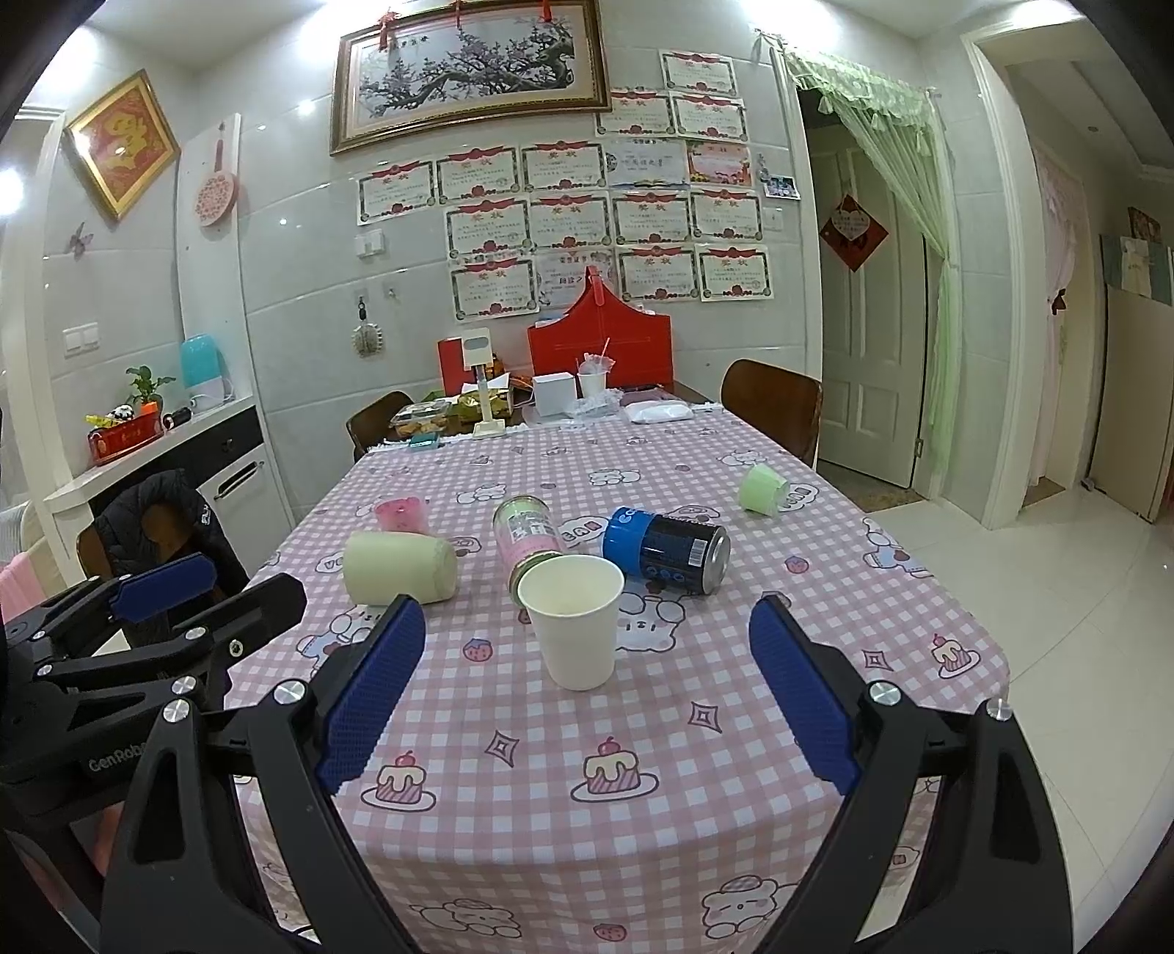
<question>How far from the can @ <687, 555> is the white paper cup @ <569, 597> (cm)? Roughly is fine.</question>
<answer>approx 12 cm</answer>
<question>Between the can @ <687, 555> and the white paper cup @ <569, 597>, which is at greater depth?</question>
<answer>The can, it's more distant.</answer>
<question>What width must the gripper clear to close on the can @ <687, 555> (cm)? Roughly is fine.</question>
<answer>Just about 6 cm.</answer>
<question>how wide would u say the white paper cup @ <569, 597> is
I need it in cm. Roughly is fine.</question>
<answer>I'd estimate 6 cm.</answer>
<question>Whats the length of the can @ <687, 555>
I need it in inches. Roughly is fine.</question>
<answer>5 in or so.</answer>
